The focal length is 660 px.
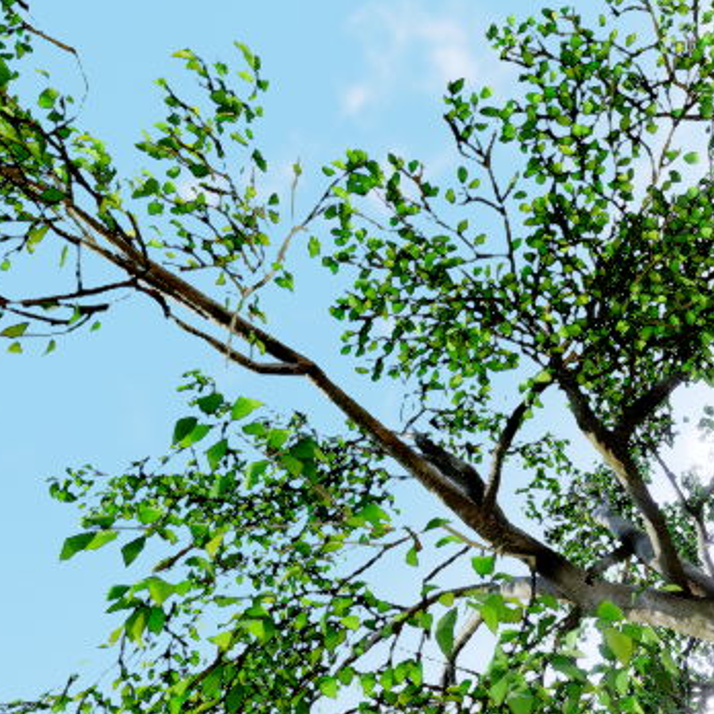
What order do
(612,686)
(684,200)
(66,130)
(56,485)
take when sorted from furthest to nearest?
(56,485) > (66,130) > (684,200) > (612,686)

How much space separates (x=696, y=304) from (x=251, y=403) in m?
4.24

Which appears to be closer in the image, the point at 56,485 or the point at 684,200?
the point at 684,200

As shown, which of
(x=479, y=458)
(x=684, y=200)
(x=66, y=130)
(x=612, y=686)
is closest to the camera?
(x=612, y=686)

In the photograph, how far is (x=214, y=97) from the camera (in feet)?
14.2

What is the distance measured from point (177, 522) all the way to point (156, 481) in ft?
1.85

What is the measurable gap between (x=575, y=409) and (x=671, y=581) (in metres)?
1.76

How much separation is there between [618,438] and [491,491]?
5.15 ft

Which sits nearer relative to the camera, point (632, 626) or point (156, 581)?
point (632, 626)

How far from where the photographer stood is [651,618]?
5.64 metres

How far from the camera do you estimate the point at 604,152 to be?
701cm

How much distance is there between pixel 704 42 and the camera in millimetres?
4545

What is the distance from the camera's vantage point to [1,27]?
6.43 meters

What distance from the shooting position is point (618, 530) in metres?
7.38

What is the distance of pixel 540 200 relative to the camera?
5465 mm

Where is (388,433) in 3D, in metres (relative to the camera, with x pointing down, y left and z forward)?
(0.83, -0.40, 7.15)

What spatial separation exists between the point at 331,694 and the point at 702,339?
13.7ft

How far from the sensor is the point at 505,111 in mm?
5302

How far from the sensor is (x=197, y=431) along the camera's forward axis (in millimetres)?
2327

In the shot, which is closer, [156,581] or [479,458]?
[156,581]

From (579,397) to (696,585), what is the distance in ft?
6.78

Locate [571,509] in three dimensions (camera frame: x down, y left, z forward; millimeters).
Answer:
(3662, -5199, 15073)

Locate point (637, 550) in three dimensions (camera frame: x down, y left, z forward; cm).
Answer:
(212, -308, 677)
